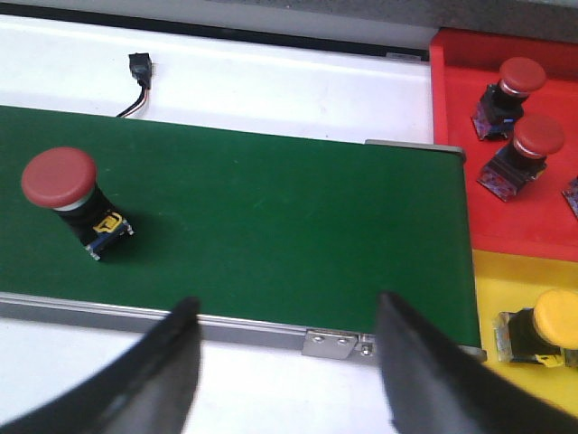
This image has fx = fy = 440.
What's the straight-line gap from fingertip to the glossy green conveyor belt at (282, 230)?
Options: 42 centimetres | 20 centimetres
20 centimetres
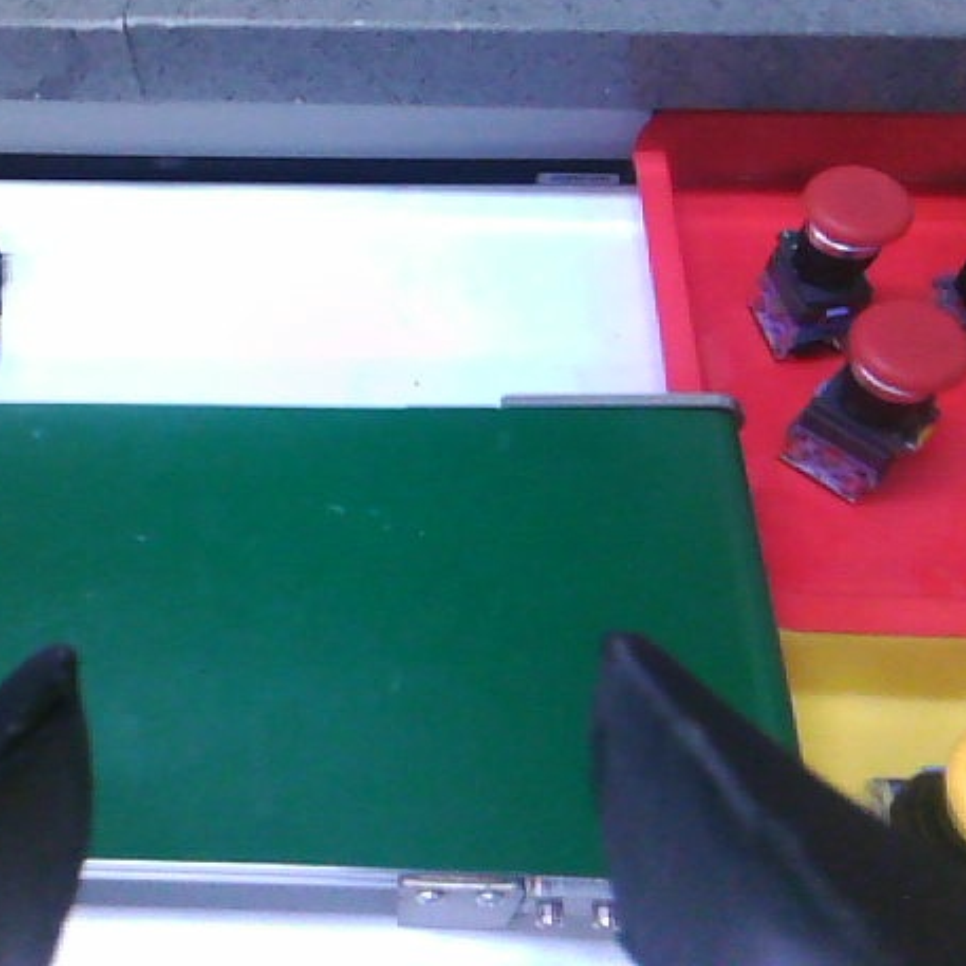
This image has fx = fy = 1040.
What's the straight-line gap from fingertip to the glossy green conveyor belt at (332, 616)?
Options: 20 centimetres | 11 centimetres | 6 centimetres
20 centimetres
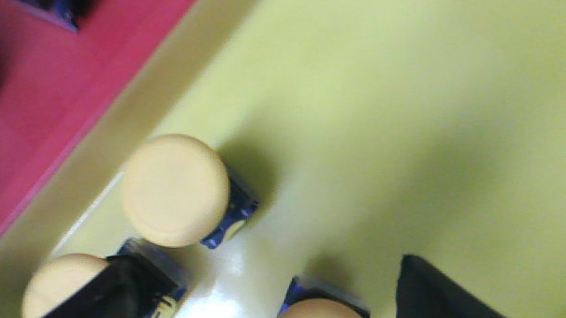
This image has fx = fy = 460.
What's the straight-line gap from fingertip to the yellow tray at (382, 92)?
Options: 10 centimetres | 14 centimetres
14 centimetres
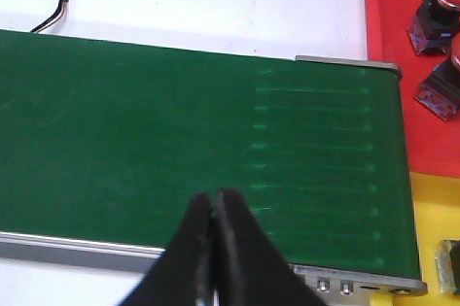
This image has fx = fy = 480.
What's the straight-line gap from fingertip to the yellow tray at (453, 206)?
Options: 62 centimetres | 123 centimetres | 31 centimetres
31 centimetres
